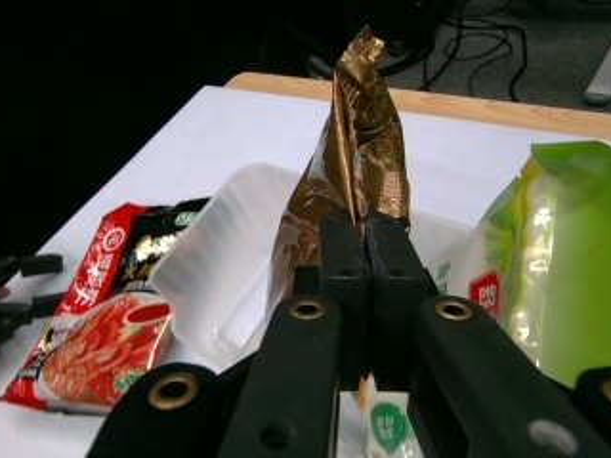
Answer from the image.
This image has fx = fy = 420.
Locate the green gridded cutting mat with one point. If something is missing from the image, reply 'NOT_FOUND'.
NOT_FOUND

